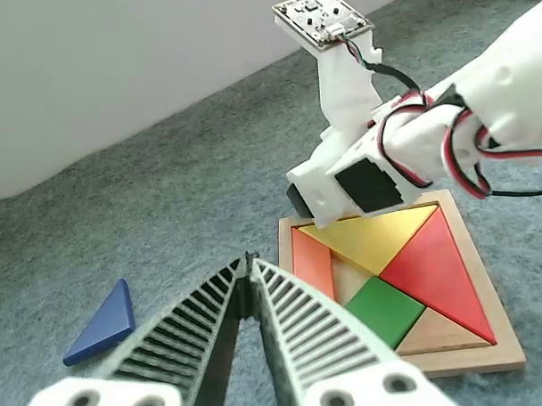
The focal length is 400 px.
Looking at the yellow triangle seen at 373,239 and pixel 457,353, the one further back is the yellow triangle seen at 373,239.
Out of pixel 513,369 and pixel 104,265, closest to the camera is pixel 513,369.
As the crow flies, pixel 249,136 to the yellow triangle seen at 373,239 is 0.188 m.
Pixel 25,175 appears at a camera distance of 0.438 m.
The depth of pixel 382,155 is 0.179 m.
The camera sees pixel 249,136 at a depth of 0.401 m.
